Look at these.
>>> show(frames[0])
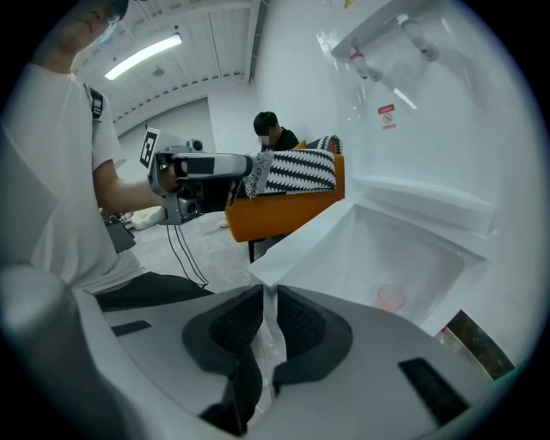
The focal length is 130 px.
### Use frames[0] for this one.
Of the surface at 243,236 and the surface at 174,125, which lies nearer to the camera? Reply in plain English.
In the depth comparison of the surface at 243,236 and the surface at 174,125, the closer one is the surface at 243,236.

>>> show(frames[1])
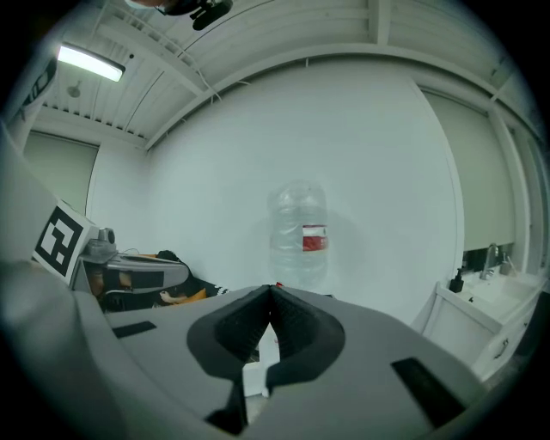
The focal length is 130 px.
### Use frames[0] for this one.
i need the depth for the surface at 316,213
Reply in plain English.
The range from the camera to the surface at 316,213 is 696 millimeters.

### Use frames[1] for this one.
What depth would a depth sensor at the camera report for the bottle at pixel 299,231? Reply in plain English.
The bottle at pixel 299,231 is at a depth of 481 millimeters.

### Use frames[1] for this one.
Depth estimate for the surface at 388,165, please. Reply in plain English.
The surface at 388,165 appears at a camera distance of 572 millimeters.

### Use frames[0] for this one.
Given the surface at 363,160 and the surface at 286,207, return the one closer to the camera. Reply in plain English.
Checking the surface at 363,160 against the surface at 286,207, the one with less depth is the surface at 363,160.

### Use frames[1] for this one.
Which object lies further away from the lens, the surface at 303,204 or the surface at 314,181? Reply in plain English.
Ranking the surface at 303,204 and the surface at 314,181 by depth, the farther comes out as the surface at 314,181.

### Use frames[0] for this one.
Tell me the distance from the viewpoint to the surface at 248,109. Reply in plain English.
The surface at 248,109 has a depth from the camera of 2069 millimeters.

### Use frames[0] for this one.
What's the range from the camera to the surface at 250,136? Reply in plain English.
From the lens, the surface at 250,136 is about 2275 millimeters away.

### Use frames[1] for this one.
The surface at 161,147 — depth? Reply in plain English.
Measured from the camera, the surface at 161,147 is 1662 millimeters away.

